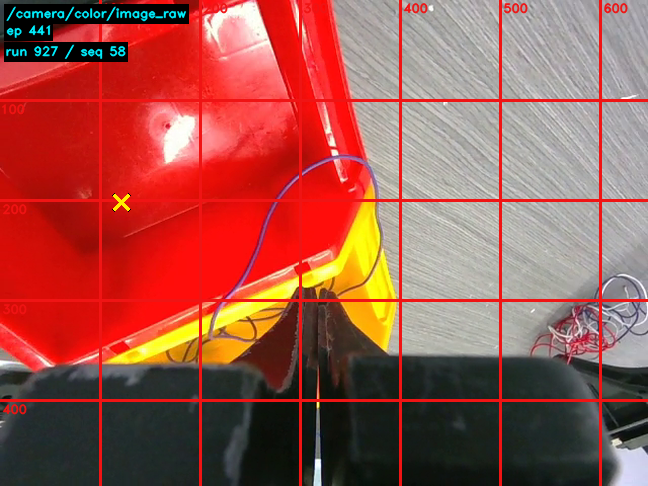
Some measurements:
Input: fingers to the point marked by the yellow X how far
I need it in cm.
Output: The fingertips are 13.1 centimeters from the point marked by the yellow X.
